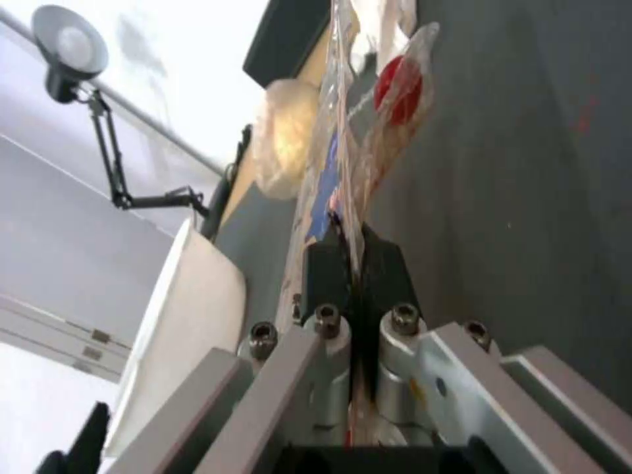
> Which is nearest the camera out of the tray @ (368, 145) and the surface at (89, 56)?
The tray @ (368, 145).
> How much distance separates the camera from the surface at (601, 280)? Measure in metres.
0.104 m.
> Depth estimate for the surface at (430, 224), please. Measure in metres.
0.178 m.
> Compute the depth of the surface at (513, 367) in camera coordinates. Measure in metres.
0.074 m.
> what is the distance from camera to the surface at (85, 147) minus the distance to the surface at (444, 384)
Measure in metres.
0.966 m.
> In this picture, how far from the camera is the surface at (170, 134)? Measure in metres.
1.008 m.
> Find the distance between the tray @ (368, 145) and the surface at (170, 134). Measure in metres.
1.007 m.
